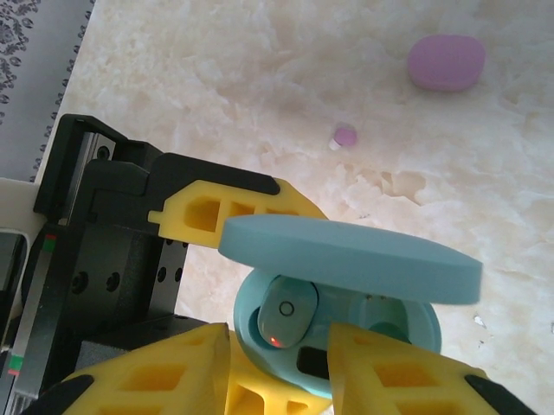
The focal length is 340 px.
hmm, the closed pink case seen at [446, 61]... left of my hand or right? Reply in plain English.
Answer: right
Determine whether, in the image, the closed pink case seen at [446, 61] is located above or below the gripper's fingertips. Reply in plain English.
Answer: The closed pink case seen at [446, 61] appears above the gripper's fingertips in the image.
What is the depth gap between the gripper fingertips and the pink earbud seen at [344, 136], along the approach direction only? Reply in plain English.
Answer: 9.9 inches along the approach axis.
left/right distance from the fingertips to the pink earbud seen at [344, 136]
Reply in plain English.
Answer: I'd say 2.5 inches to the right.
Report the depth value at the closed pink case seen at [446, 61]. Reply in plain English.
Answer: The camera is 10.9 inches from the closed pink case seen at [446, 61].
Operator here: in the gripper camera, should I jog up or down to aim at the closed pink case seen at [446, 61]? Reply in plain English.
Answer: Go up.
